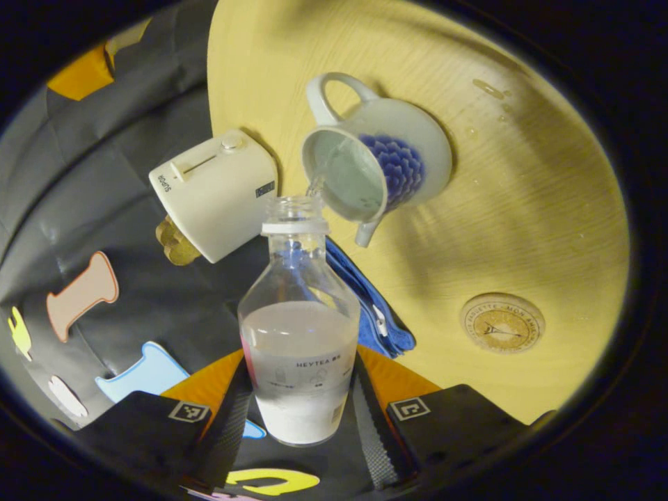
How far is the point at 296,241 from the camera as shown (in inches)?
3.77

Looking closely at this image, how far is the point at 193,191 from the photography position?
0.648ft

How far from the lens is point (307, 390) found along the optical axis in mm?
86

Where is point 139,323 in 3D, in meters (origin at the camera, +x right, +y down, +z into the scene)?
(-0.430, 0.191, 0.331)

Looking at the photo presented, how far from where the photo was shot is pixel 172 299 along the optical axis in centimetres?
38.0

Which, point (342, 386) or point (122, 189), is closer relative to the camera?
point (342, 386)

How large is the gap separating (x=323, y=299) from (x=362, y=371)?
5.4 cm

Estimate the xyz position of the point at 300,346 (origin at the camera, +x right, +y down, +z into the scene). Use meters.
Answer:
(-0.013, 0.046, 0.084)

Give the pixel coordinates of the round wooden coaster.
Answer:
(503, 322)

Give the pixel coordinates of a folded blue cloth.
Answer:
(378, 313)

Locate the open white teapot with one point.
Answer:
[399,160]

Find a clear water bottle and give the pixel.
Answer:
[300,327]

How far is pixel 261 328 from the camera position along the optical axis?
0.284ft

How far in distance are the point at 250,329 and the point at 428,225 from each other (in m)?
0.18

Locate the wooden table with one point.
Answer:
(531, 209)

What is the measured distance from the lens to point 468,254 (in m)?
0.18

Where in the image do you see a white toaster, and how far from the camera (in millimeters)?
[214, 191], 214 millimeters

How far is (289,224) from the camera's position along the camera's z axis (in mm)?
93

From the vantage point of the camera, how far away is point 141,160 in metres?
0.29

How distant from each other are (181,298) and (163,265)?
0.09 m

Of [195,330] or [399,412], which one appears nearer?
[399,412]

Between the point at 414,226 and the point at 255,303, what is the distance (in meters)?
0.17
